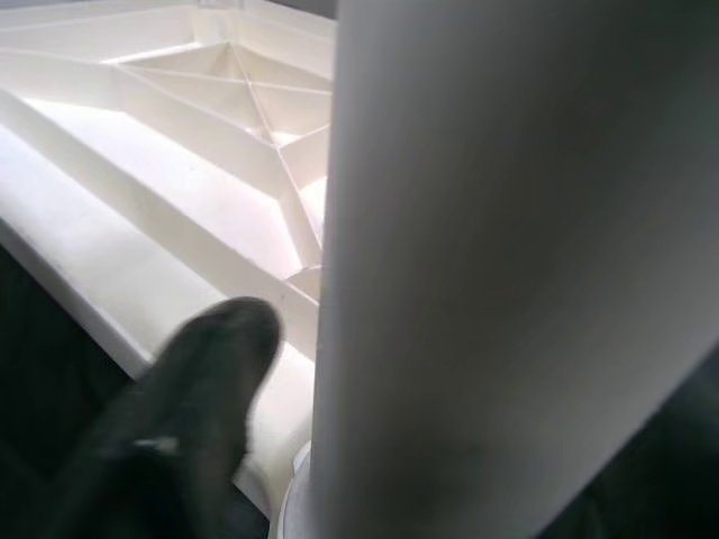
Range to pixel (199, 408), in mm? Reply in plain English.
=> The distance between the lens and pixel (199, 408) is 60 mm.
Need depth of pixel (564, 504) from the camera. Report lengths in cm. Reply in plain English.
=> The camera sees pixel (564, 504) at a depth of 6.4 cm.
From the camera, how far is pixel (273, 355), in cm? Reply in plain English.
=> Pixel (273, 355) lies at roughly 8.0 cm from the camera.
